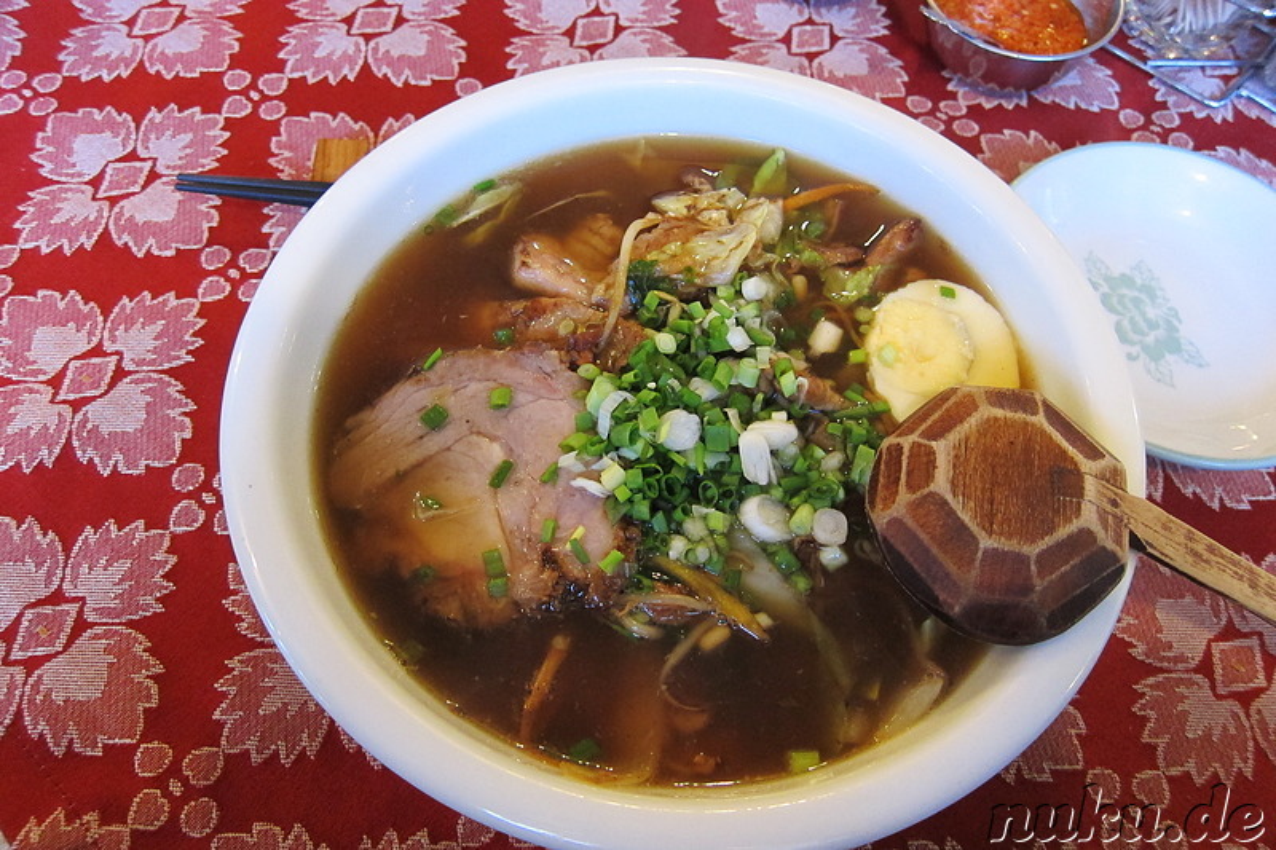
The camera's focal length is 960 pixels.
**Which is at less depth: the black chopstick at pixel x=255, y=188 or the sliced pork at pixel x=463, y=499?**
sliced pork

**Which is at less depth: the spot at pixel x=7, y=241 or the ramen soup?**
ramen soup

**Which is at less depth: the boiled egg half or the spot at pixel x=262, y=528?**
spot at pixel x=262, y=528

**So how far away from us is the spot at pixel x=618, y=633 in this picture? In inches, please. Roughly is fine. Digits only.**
9

